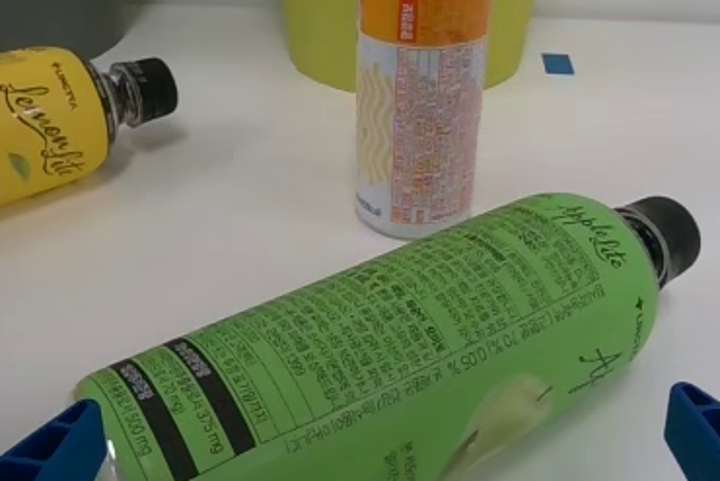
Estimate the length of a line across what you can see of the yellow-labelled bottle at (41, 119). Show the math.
Actual size ≈ 6.3 cm
Endpoints: (28, 50), (55, 189)
Apparent size = √((55 - 28)² + (189 - 50)²) = 142 px
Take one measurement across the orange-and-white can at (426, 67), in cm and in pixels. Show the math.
Actual size ≈ 5.0 cm
Endpoints: (356, 66), (485, 68)
Apparent size = √((485 - 356)² + (68 - 66)²) = 129 px
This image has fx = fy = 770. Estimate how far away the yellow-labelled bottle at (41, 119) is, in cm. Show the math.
Depth = focal length · actual size / apparent size = 770 · 6.3 / 142 = 34.2 cm
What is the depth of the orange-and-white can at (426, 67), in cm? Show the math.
Depth = focal length · actual size / apparent size = 770 · 5.0 / 129 = 29.8 cm
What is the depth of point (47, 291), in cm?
29.3
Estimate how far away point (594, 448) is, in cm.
23.3
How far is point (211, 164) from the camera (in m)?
0.383
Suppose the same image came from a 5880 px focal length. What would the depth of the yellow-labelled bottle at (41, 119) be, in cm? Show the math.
Depth = focal length · actual size / apparent size = 5880 · 6.3 / 142 = 260.9 cm
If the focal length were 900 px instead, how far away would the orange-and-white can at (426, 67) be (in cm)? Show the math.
Depth = focal length · actual size / apparent size = 900 · 5.0 / 129 = 34.9 cm
